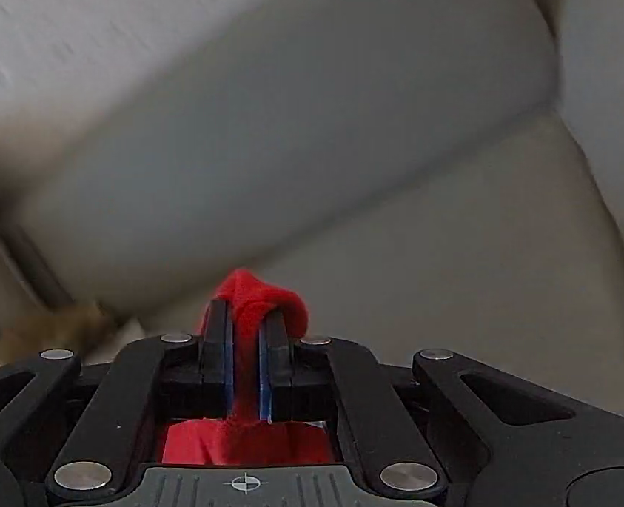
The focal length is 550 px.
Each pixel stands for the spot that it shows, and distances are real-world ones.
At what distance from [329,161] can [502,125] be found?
0.216 meters

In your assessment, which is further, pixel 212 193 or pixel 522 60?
pixel 212 193

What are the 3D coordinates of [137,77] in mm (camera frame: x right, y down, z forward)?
(-265, -267, 782)

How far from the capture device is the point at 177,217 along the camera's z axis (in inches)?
30.84

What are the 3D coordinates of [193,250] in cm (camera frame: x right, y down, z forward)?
(-17.4, -0.3, 80.4)

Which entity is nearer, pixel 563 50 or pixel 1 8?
pixel 563 50

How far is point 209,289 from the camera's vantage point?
2.645 ft

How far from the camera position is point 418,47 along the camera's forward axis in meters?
0.573

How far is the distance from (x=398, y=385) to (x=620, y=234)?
1.376ft

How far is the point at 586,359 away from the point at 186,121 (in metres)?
0.553

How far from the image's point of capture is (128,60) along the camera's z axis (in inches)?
29.94

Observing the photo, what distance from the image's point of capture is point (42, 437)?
6.8 centimetres

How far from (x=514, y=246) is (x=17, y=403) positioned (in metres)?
0.491

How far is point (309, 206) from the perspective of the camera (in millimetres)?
709

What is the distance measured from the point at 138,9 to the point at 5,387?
2.442 ft

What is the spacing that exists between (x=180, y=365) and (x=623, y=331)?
1.324ft

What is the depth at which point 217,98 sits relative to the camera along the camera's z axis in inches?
26.39

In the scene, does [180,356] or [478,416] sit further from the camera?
[180,356]

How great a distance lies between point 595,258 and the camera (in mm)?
443

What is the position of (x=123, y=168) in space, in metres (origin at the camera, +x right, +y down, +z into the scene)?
(-0.275, -0.122, 0.768)

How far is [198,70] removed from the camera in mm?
668

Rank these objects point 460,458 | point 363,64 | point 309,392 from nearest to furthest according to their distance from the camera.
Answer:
point 460,458 < point 309,392 < point 363,64

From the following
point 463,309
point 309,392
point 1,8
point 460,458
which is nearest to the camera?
point 460,458
